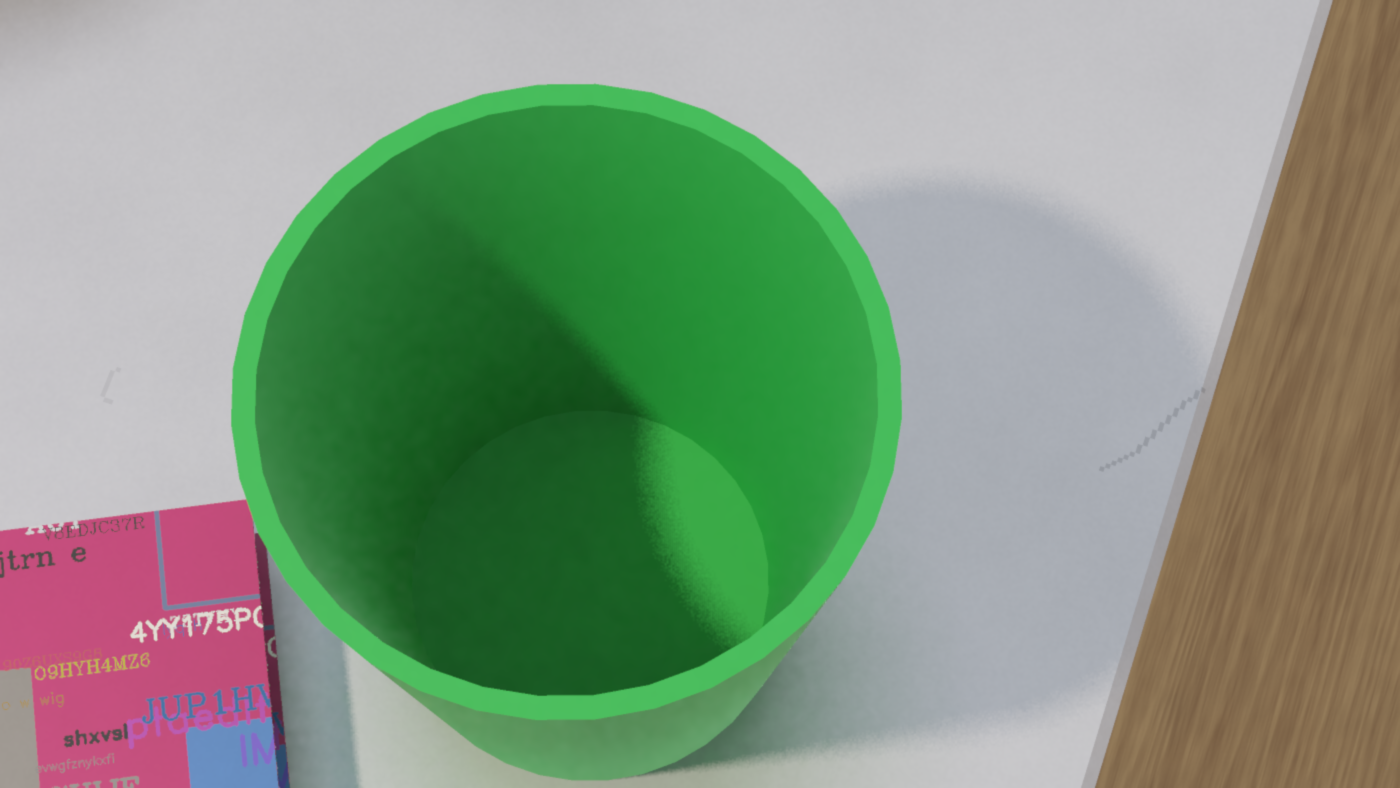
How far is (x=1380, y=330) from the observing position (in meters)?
1.375

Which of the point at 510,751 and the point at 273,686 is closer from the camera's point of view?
the point at 510,751

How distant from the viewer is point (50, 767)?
1.677 feet

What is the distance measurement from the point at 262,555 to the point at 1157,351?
0.455 ft

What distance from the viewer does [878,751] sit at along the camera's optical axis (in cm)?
53.0

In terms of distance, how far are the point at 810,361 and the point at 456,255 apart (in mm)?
50

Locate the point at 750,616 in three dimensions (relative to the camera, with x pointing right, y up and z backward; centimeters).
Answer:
(0.7, -3.3, -53.2)

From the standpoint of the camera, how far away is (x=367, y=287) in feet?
1.576

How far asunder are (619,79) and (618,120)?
99 mm

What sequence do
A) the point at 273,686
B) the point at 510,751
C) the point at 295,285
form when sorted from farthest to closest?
the point at 273,686 > the point at 510,751 > the point at 295,285

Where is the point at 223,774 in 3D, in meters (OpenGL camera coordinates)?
(-0.067, -0.054, -0.511)

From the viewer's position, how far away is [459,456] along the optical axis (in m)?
0.538

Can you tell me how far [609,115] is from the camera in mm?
466

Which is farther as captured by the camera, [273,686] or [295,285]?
[273,686]

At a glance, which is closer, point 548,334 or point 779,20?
point 548,334

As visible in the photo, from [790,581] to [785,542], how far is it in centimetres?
1.2

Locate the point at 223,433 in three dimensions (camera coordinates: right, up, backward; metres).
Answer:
(-0.072, -0.006, -0.546)

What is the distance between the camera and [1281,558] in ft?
4.419

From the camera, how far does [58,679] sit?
515 mm

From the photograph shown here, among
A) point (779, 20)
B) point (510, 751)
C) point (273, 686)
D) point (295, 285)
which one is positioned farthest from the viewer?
point (779, 20)

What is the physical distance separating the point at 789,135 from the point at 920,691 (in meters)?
0.091

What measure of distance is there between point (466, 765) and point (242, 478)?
9.5cm

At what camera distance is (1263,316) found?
1.378m
